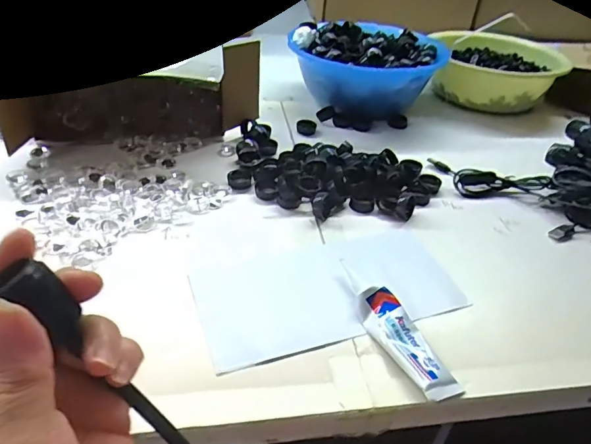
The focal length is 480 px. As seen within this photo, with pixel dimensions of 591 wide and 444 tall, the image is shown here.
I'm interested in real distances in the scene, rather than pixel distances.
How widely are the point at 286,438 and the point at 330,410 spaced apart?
0.039m

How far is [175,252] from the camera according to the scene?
48.5cm

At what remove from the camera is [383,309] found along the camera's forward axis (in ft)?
1.341

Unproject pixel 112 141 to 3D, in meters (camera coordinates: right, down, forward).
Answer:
(-0.240, -0.106, 0.633)

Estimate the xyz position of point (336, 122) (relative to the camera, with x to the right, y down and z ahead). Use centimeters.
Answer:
(6.1, -14.7, 71.1)

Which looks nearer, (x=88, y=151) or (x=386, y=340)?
(x=386, y=340)

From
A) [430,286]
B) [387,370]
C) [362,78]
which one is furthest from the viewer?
[362,78]

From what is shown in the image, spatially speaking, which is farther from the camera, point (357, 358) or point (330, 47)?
point (330, 47)

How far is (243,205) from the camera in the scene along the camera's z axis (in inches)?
21.18

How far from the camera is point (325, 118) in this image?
0.716 meters

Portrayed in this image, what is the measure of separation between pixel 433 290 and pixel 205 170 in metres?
0.303

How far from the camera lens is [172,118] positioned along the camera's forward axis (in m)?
0.661

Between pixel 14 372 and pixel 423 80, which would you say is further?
pixel 423 80

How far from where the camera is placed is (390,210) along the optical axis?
1.763ft

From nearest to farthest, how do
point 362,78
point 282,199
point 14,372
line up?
point 14,372 < point 282,199 < point 362,78

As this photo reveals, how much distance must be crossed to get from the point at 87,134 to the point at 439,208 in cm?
46.1

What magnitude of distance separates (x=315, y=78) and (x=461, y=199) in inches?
11.60

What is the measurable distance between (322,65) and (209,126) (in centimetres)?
18.9

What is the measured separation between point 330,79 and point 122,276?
41.7 cm

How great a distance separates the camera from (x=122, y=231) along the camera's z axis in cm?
48.3

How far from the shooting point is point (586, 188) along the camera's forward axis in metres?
0.549

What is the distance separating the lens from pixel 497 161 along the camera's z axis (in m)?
0.651

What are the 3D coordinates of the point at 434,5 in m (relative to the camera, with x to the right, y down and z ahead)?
(0.325, -0.505, 1.123)
